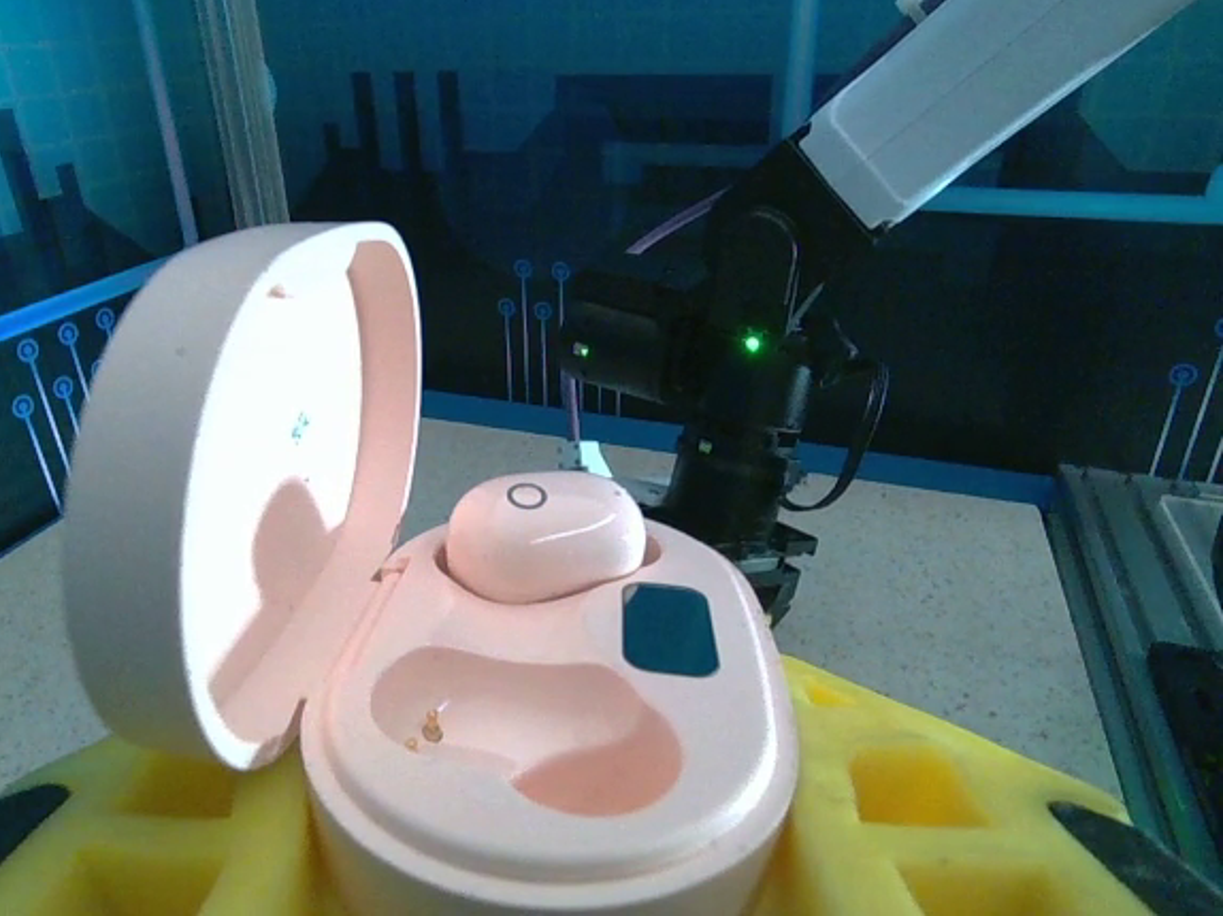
**To move the pink charging case at x=563, y=746 onto the spot where the seated earbud at x=542, y=533 is, which way and how far in camera left/right, up/down and forward/back? (in centimetres) Use signs: + is right and down and forward.**
(-0.2, -1.6, 1.8)

**Is the seated earbud narrow enough to fit between fingers with a 4 cm opening?**
yep

**Going by the photo, to move the pink charging case at x=563, y=746 to where the lid is, would you go right or left?**
left

**In the picture, does the path from the pink charging case at x=563, y=746 to the lid go down or up?**
up

